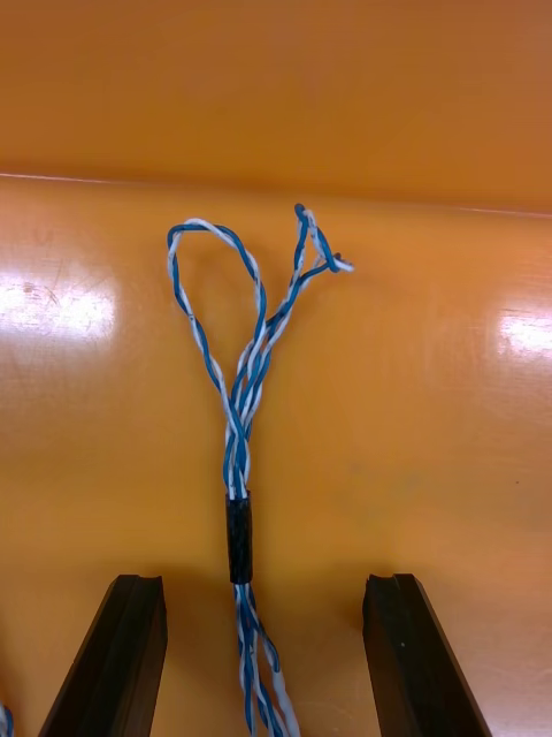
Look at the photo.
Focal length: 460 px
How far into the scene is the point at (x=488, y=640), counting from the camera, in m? 0.104 metres from the camera.
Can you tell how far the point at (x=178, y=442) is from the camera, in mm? Looks like 105 millimetres.
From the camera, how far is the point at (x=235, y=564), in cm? Depth: 10.1 centimetres.
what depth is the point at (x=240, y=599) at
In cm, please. I'd estimate 10.2 centimetres.
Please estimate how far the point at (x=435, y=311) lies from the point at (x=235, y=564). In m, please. I get 0.072 metres.
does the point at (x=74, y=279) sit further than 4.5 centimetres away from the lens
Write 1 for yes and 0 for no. 1
